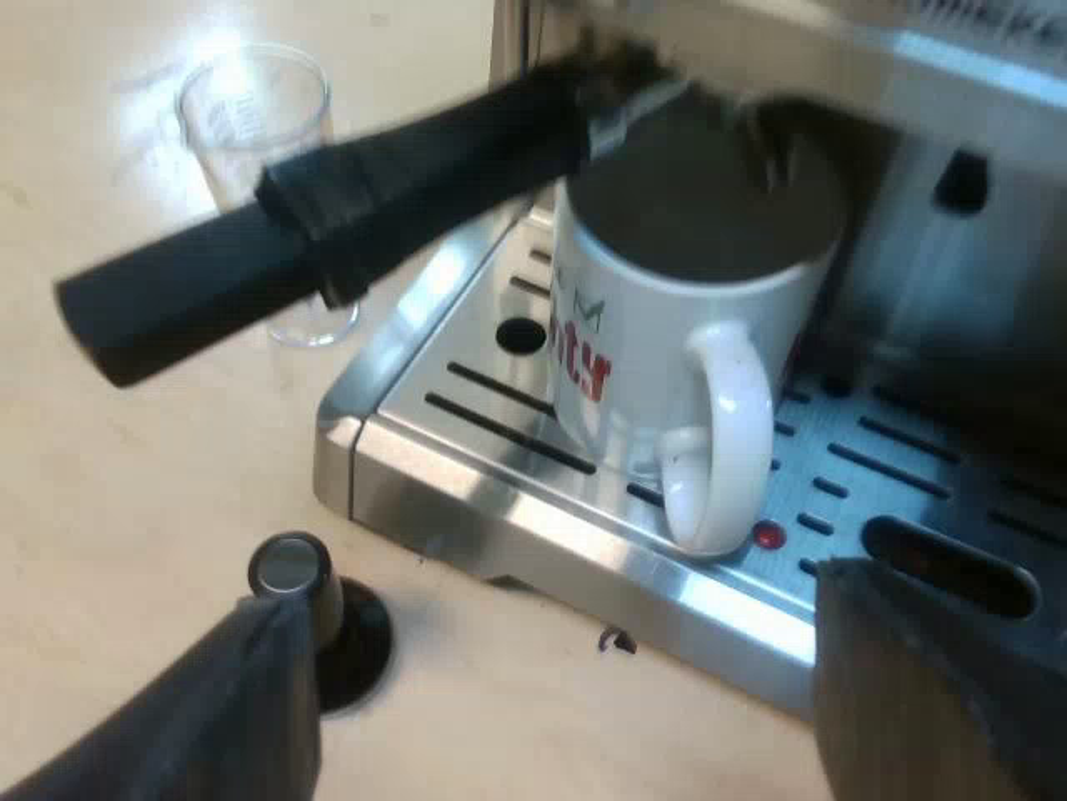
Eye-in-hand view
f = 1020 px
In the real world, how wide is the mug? ~0.074 m.
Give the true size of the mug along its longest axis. ~0.112 m.
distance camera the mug ~0.269 m.
